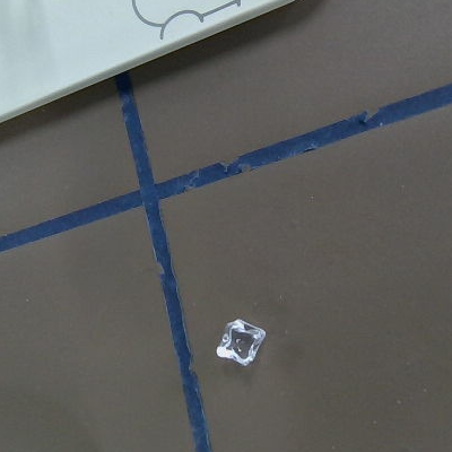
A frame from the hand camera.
* **width of the ice in scene:** 2.1cm
* **lens-to-ice distance:** 28.8cm
